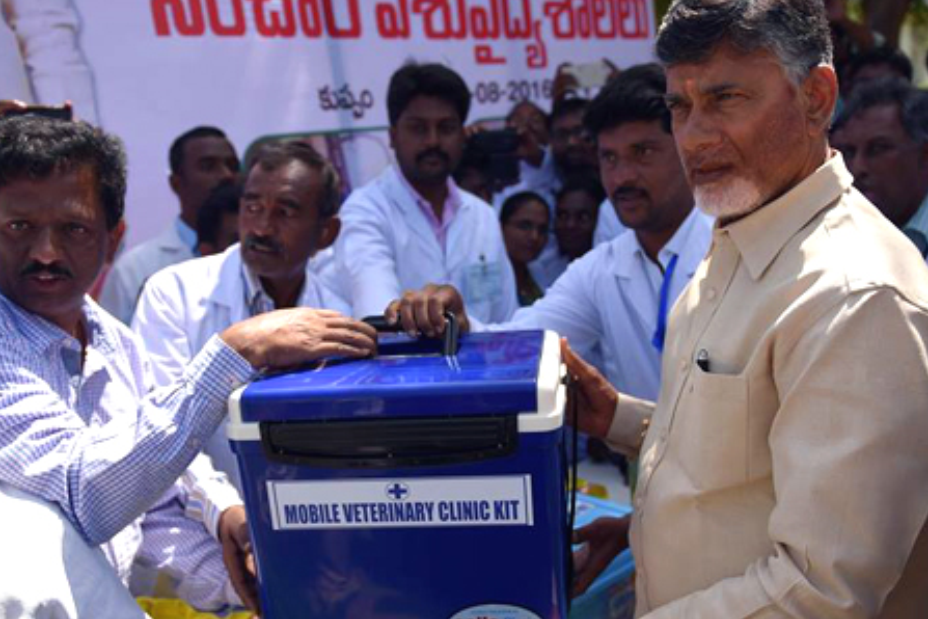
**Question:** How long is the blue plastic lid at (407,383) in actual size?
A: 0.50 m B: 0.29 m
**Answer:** B

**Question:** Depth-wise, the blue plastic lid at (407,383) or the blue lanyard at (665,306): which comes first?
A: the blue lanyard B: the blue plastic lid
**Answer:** B

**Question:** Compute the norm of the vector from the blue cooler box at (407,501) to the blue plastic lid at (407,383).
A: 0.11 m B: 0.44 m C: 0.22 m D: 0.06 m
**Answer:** A

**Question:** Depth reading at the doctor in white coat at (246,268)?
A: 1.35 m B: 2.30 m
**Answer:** B

